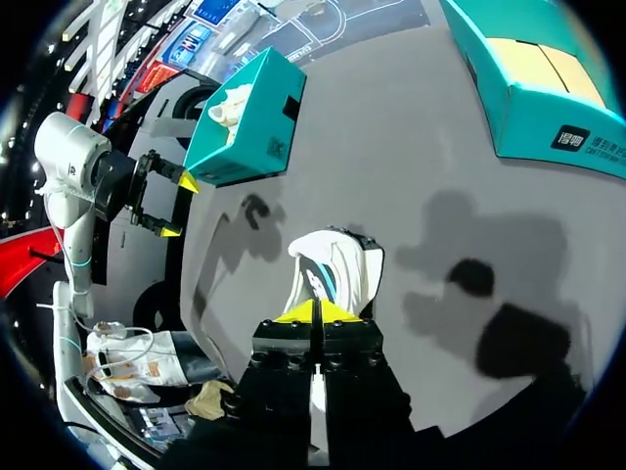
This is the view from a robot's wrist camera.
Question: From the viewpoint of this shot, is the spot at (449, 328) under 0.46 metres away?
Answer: Yes

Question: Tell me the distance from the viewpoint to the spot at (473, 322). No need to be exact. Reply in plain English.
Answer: 0.19 metres from the camera.

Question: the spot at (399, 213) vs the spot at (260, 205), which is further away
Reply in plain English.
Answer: The spot at (260, 205) is more distant.

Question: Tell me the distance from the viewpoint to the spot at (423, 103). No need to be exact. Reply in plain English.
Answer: That's 0.27 metres.

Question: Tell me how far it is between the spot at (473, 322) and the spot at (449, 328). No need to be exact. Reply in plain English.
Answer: They're about 0.03 metres apart.

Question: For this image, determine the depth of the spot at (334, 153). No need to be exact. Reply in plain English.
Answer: 0.36 metres, roughly.

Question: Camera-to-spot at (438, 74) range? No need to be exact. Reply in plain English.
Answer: It's roughly 0.25 metres from the lens.

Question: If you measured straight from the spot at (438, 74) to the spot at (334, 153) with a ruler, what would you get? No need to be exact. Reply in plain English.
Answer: Around 0.26 metres, point to point.

